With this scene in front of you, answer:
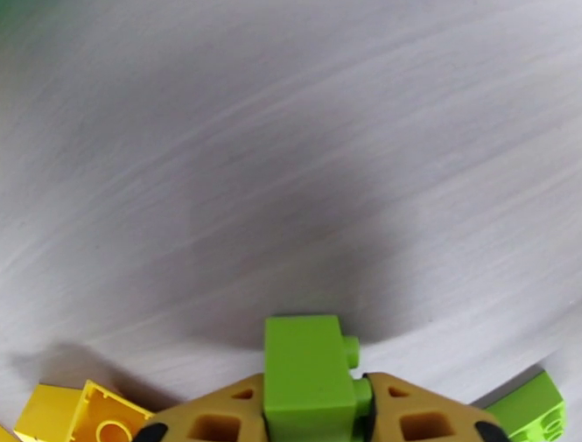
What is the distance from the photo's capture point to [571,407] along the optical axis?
0.410 ft

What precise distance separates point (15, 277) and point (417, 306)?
121 mm

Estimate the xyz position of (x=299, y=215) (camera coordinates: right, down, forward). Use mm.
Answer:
(2, -1, 80)

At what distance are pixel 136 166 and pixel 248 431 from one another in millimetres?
60

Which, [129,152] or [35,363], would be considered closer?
[129,152]

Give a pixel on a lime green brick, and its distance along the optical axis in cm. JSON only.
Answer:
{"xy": [310, 379], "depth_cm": 7.4}

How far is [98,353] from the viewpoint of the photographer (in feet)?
0.326

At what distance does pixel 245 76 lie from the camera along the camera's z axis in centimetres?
6.8

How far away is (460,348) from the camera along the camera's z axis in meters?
0.099

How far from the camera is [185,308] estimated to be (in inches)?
3.58

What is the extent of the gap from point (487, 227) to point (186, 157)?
2.86 inches

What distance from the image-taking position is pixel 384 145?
7.4cm

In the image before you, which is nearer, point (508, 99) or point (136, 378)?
point (508, 99)

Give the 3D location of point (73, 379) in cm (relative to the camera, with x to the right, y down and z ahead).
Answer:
(-8.0, 5.8, 10.6)

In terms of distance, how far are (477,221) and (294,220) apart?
0.146 ft

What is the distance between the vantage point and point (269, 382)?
0.237 feet

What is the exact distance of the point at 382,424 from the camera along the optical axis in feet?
0.205
